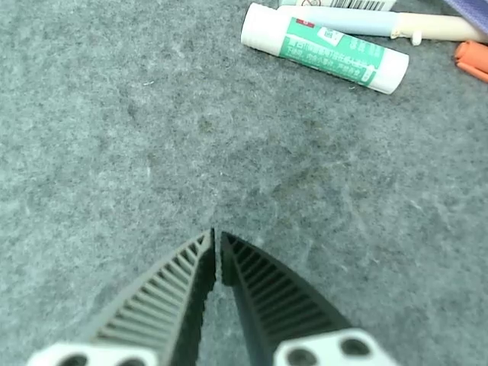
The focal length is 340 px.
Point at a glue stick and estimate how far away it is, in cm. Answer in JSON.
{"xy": [323, 47], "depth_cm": 16.4}
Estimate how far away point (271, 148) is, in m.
0.166
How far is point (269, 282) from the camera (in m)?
0.102
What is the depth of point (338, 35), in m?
0.165
